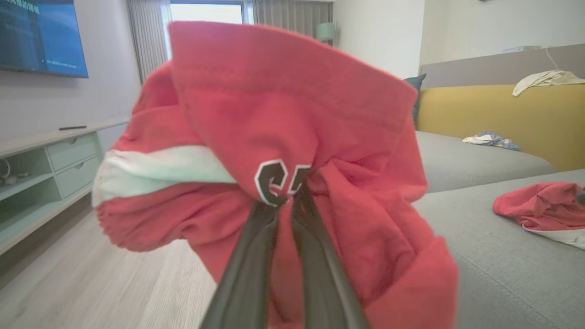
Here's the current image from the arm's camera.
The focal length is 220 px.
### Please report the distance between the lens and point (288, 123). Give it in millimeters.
It's roughly 80 mm from the lens.

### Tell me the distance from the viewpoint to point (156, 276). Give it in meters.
0.850 m from the camera.

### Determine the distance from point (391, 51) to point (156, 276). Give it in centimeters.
My estimate is 271.5 cm.

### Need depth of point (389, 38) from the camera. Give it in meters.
It's about 2.357 m away.

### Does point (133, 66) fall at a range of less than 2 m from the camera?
no

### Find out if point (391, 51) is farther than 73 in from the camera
yes

